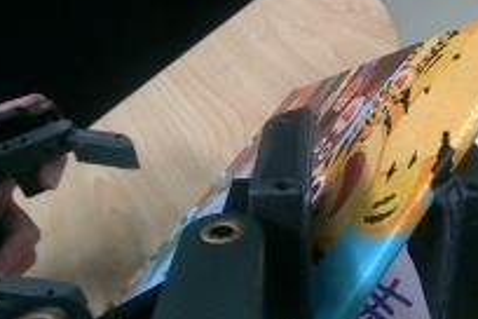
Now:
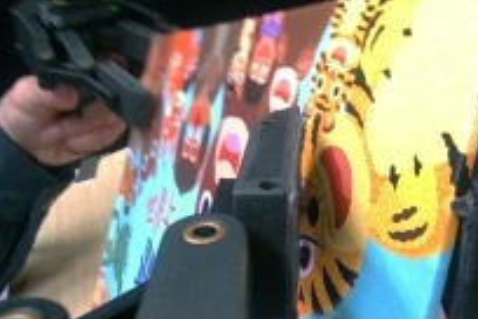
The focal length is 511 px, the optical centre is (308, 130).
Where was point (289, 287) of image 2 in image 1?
on the gripper
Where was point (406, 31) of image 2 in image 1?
moved
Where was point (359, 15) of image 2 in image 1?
moved
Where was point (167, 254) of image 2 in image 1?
on the gripper
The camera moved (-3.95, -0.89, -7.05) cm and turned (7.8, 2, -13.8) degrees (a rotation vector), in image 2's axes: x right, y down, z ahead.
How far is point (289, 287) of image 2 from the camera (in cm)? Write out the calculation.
In image 1: it moves with the camera, so can't triangulate
Depth by eye ≈ 8.0 cm
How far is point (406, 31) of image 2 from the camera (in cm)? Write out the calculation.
In image 1: it moved, so can't triangulate
Depth by eye ≈ 9.5 cm
